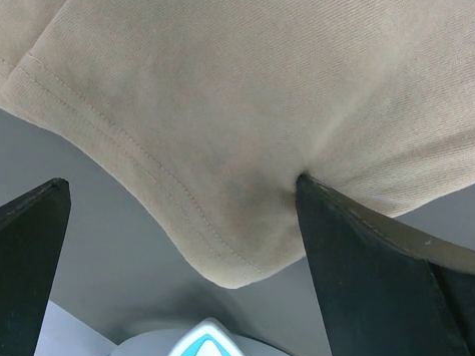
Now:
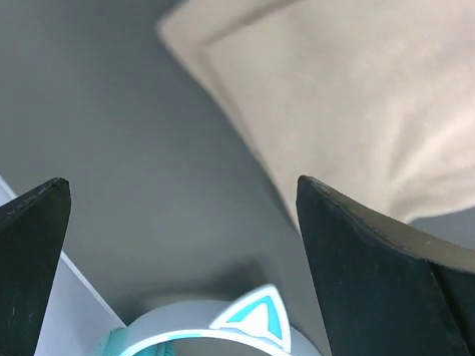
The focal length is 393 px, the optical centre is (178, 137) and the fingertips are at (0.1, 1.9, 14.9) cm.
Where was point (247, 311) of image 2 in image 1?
[195, 348]
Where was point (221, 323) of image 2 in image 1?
out of view
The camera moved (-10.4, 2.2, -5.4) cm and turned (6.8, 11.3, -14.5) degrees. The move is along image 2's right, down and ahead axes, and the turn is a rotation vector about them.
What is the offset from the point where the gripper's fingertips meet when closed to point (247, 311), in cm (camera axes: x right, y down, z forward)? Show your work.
Match in image 1: (195, 348)
Lens distortion: small
Without the rotation = (195, 348) rotated by (-6.8, -11.3, 14.5) degrees = (50, 406)
Disparity in x = 50 - 247 = -197 px
Pixels from centre = 50 - 178 = -128 px
Depth = (focal length × move right - pixels from centre × move ahead) / disparity = (393 × (-10.4) - (-128) × (-5.4)) / (-197) = (-4087.2 - 691.2) / (-197) = -4778.4 / (-197) = 24.3 cm
Right of the camera = (x - centre x) × depth / focal length = (247 - 178) × 24.3 / 393 = 4.3 cm
Down from the camera = (y - centre y) × depth / focal length = (311 - 137) × 24.3 / 393 = 10.8 cm
From the fingertips = (right, down, depth) - fingertips = (4.3, 10.8, 24.3) - (0.1, 1.9, 14.9) = (4.2, 8.9, 9.4) cm
Between the fingers? no
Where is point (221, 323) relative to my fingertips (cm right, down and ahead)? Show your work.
Match in image 1: out of view, so can't triangulate
Depth ≈ 24.7 cm
Right of the camera = (x - centre x) × depth / focal length = (221 - 178) × 24.7 / 393 = 2.7 cm
Down from the camera = (y - centre y) × depth / focal length = (323 - 137) × 24.7 / 393 = 11.7 cm
From the fingertips = (right, down, depth) - fingertips = (2.7, 11.7, 24.7) - (0.1, 1.9, 14.9) = (2.6, 9.8, 9.8) cm
Between the fingers? no
